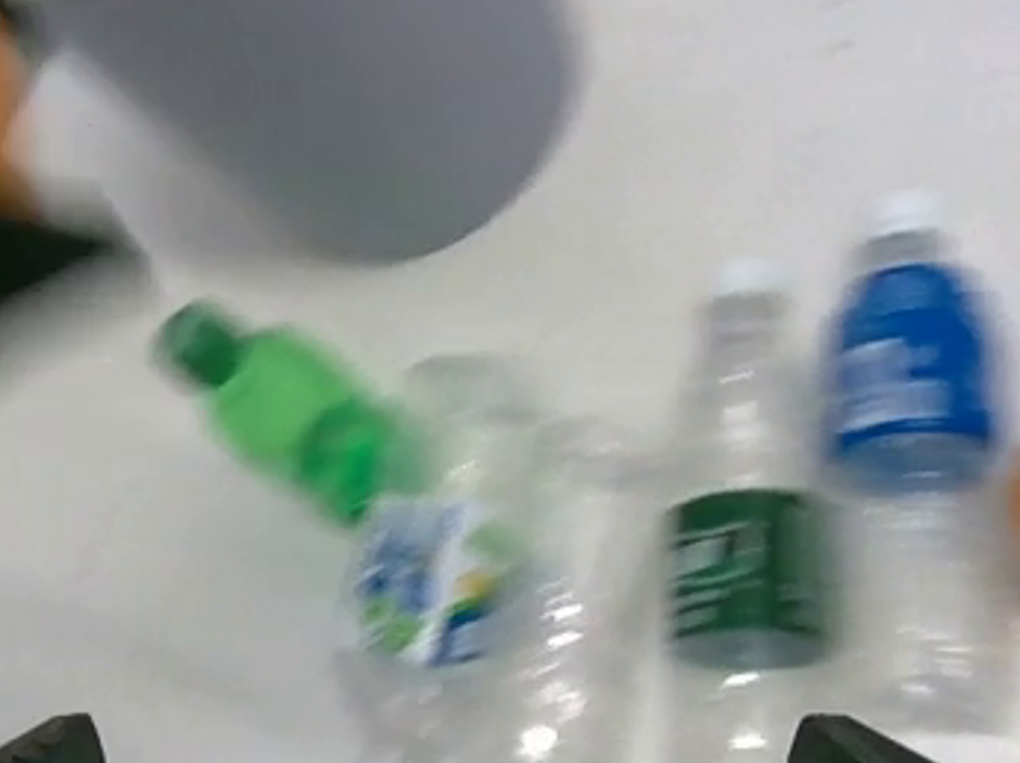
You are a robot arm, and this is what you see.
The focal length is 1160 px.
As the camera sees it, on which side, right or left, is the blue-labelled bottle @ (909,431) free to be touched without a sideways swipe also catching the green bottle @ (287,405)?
right
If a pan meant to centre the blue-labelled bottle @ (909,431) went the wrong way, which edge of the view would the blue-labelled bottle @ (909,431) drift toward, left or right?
right
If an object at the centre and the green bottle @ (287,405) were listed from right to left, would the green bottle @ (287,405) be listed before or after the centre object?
after
